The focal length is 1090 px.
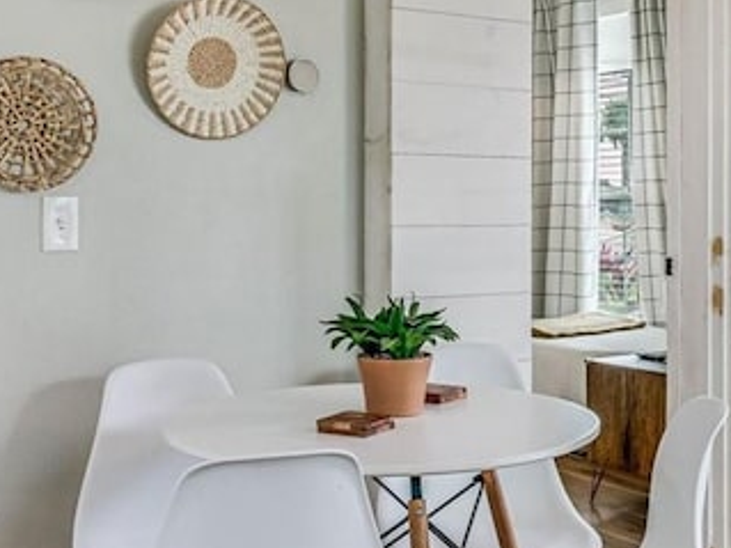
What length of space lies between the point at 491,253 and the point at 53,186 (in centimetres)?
118

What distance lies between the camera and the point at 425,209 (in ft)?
9.56

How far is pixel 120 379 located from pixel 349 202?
794 millimetres

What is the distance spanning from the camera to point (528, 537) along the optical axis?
2363 millimetres

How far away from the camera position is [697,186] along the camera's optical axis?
3593 mm

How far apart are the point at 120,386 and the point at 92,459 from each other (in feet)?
0.56

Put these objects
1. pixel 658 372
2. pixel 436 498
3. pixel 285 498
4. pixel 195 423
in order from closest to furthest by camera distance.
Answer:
pixel 285 498 < pixel 195 423 < pixel 436 498 < pixel 658 372

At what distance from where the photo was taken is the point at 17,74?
8.17 ft

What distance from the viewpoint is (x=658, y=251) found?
566 cm

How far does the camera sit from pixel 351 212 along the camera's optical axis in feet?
9.61

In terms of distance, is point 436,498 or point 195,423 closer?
point 195,423

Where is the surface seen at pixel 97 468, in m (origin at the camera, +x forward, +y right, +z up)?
(2.37, -0.56, -0.41)

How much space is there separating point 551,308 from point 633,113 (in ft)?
4.09

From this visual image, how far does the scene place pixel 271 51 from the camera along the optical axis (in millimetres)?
2769

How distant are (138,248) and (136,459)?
0.51 m

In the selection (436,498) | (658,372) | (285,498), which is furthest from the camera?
(658,372)

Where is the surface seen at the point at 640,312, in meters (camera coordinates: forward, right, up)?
(5.86, 1.50, -0.21)

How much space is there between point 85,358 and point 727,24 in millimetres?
2276

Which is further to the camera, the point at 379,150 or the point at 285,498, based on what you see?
the point at 379,150

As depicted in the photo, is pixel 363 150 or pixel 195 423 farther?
pixel 363 150

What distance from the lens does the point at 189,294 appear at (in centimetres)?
271

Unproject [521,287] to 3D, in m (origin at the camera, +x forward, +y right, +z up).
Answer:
(3.10, 0.45, -0.04)

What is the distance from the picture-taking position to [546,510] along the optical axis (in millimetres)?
2431
